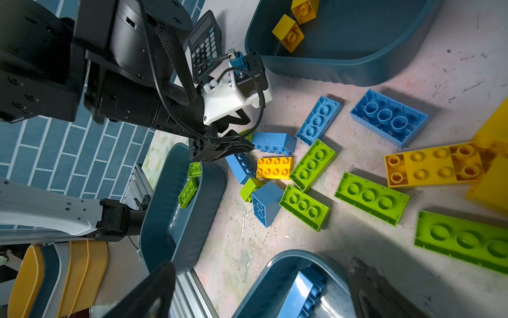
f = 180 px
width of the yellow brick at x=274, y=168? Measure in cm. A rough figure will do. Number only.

3

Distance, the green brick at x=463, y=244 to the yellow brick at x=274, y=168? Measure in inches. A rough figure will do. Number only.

8

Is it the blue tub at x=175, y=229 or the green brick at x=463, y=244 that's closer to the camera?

green brick

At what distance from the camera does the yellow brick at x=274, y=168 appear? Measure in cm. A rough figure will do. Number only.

28

